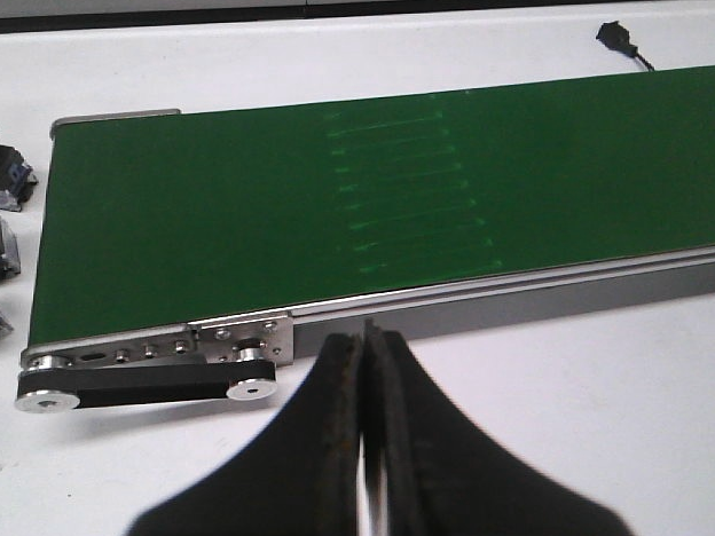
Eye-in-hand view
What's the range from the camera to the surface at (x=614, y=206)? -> Its depth is about 34.5 cm.
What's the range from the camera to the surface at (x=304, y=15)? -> Its depth is about 53.2 cm.
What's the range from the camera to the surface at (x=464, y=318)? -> Its depth is about 36.7 cm.
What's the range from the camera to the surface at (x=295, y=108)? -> Its depth is about 37.2 cm.
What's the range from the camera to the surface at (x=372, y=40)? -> Its depth is about 51.9 cm.
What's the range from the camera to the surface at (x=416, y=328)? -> Its depth is about 35.9 cm.
